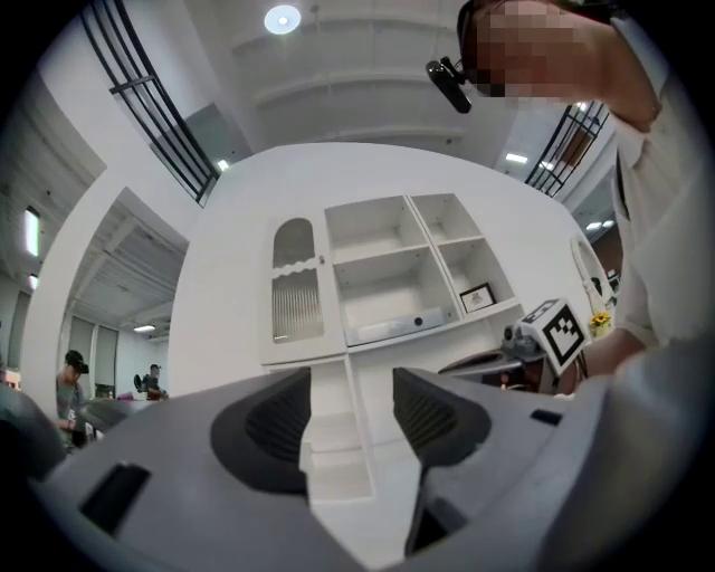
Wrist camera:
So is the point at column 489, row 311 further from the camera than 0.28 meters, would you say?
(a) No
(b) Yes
b
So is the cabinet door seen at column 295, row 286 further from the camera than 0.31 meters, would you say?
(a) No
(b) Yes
b
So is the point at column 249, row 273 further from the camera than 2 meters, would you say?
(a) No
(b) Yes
a
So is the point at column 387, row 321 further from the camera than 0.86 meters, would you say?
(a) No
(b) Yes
a
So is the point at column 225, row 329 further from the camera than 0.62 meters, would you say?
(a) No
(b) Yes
b
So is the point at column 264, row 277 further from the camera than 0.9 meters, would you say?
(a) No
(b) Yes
a
